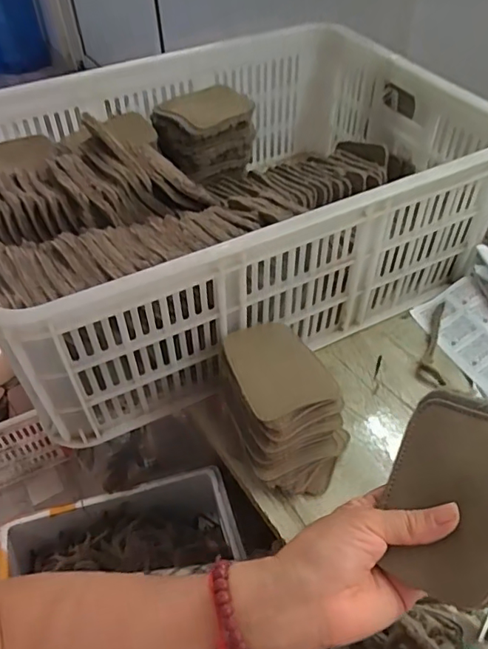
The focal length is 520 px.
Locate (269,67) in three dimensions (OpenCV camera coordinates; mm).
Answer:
(39, -380, 895)

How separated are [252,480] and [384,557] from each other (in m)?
0.246

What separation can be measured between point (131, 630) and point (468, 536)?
0.665ft

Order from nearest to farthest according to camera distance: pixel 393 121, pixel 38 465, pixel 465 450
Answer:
pixel 465 450
pixel 393 121
pixel 38 465

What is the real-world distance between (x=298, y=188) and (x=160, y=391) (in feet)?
1.175

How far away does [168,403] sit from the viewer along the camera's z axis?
59.5 centimetres

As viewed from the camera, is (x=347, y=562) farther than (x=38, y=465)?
No

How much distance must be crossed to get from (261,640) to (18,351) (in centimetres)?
31.3

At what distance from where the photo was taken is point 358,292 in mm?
647

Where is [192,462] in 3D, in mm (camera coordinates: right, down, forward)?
(-98, 272, 956)

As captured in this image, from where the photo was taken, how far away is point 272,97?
941 millimetres

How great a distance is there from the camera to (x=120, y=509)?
92.4 centimetres

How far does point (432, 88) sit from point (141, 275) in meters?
0.511

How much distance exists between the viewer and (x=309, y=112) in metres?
0.976

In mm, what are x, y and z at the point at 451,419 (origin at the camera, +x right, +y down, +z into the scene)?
(133, 65, 327)

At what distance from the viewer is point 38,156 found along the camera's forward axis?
0.671m

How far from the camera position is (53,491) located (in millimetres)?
1173

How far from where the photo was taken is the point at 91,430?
1.807 feet

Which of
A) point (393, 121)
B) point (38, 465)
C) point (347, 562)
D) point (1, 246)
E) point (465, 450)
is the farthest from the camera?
point (38, 465)

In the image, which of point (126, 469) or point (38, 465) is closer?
point (126, 469)

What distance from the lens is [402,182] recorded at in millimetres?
556

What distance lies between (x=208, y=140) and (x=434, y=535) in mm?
634

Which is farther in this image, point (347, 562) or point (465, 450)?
point (465, 450)
